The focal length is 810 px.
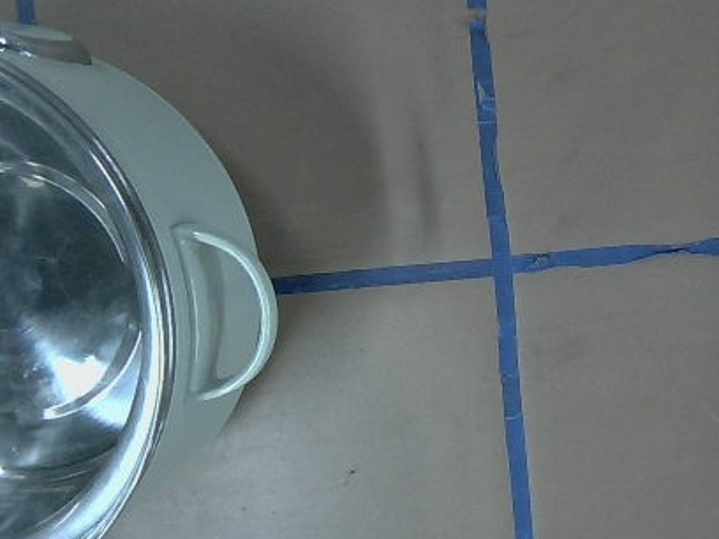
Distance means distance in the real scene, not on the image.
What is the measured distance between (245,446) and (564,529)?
0.604ft

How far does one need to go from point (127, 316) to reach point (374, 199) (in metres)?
0.139

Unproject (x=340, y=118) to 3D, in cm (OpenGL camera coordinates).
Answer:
(-1.0, 8.0, -43.4)

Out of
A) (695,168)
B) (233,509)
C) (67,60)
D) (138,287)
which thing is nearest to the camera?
(138,287)

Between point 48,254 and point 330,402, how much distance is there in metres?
0.164

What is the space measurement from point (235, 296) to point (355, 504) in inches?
6.38

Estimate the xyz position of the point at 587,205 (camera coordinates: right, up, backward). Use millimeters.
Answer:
(119, 34, -418)

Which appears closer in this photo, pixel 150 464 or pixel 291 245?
pixel 150 464

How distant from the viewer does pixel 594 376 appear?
0.429 meters

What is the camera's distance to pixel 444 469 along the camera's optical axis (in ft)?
1.479

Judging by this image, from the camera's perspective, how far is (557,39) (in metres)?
0.409

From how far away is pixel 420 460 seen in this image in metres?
0.453

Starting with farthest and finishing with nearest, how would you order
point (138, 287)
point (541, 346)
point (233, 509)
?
1. point (233, 509)
2. point (541, 346)
3. point (138, 287)

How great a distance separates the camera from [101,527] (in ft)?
1.116

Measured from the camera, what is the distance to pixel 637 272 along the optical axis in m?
0.418

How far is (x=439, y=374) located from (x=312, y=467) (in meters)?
0.090

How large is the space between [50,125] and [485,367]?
243mm

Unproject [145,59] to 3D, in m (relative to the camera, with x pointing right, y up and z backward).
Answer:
(-0.114, 0.113, -0.448)

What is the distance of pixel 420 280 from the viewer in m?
0.439

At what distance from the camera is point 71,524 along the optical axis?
352mm

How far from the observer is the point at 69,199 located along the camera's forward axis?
0.419m

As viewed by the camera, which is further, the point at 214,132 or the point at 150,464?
the point at 214,132

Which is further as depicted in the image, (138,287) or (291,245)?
(291,245)
